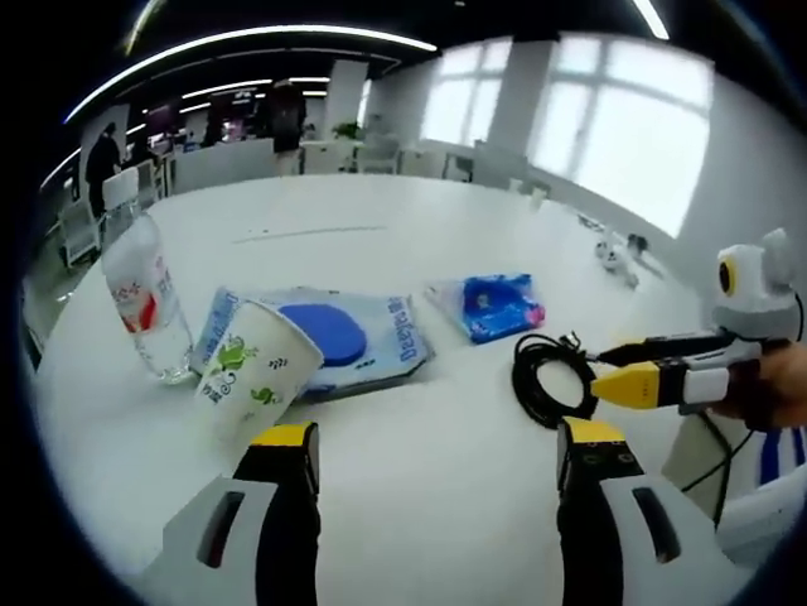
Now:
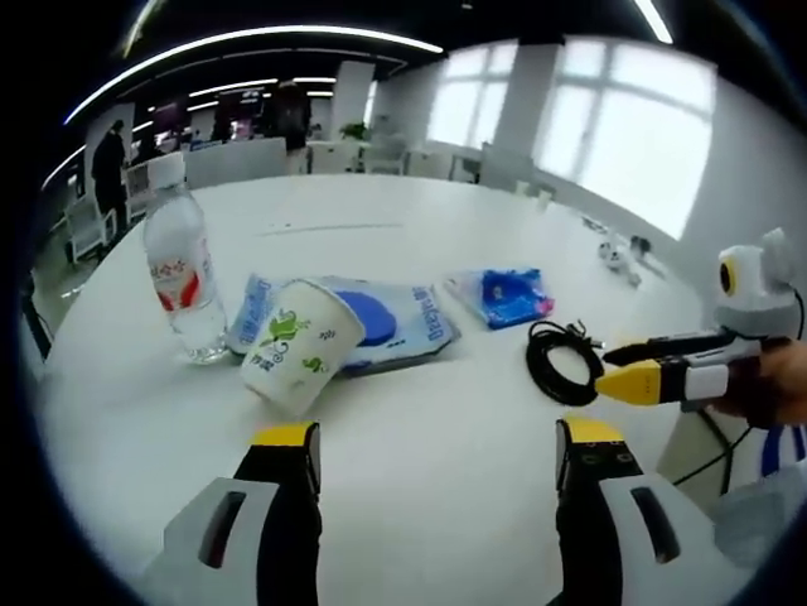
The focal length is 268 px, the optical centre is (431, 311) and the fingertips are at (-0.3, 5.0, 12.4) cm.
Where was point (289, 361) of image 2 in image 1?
[236, 393]
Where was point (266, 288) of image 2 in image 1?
[234, 301]
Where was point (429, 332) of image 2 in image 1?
[401, 351]
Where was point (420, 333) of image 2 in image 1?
[392, 352]
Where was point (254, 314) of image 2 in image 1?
[218, 332]
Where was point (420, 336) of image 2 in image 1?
[391, 356]
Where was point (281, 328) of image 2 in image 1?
[229, 357]
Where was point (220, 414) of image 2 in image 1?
[188, 436]
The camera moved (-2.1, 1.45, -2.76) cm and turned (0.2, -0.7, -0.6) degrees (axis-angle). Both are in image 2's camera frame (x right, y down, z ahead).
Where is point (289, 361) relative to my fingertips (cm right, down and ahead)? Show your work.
In image 1: (236, 393)
Lens distortion: too large to triangulate
Depth ≈ 14.5 cm
Right of the camera ≈ -8.7 cm
Down from the camera ≈ 3.1 cm
From the fingertips = (right, down, depth) − fingertips = (-8.7, 3.1, 14.5) − (-0.3, 5.0, 12.4) = (-8.4, -1.9, 2.1) cm
Between the fingers? no
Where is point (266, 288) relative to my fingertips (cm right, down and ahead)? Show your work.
In image 1: (234, 301)
Lens distortion: too large to triangulate
Depth ≈ 25.2 cm
Right of the camera ≈ -18.0 cm
Down from the camera ≈ -2.5 cm
From the fingertips = (right, down, depth) − fingertips = (-18.0, -2.5, 25.2) − (-0.3, 5.0, 12.4) = (-17.7, -7.5, 12.8) cm
Between the fingers? no
